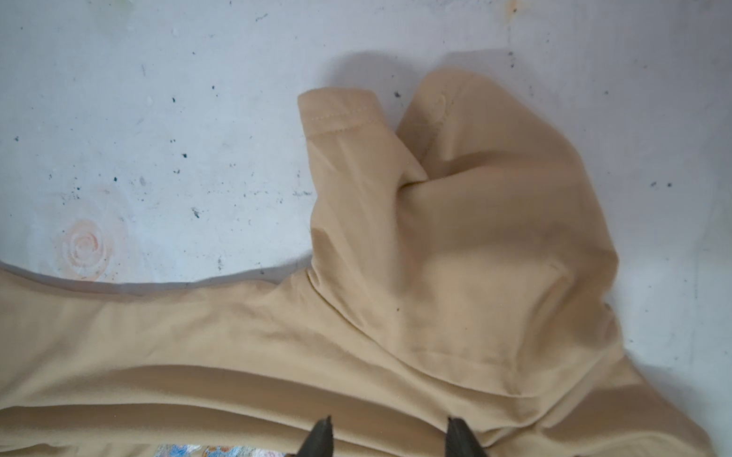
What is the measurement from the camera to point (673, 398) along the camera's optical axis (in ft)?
0.419

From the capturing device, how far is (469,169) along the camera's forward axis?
14.3 cm

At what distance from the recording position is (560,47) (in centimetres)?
13.8

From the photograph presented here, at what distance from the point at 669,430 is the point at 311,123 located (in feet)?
0.670

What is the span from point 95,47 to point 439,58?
0.652 feet

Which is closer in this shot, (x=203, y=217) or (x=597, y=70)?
(x=597, y=70)

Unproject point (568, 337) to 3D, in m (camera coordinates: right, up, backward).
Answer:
(0.089, -0.045, -0.129)

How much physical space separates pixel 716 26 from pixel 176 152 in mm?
259

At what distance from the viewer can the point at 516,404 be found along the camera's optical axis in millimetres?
141

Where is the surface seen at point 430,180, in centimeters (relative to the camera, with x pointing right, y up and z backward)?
(3.1, 2.1, -15.0)

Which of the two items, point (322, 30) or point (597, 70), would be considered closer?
point (597, 70)

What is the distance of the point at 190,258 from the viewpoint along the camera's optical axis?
0.195 m

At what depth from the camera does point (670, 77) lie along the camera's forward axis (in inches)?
4.98

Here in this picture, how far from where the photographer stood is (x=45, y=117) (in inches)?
8.59

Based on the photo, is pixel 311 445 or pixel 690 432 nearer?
pixel 311 445

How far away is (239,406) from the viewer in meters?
0.181

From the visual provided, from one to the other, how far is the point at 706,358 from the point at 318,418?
0.187 meters

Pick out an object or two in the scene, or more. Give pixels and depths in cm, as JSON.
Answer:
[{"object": "folded-up sleeve", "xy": [435, 202], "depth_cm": 14.6}]
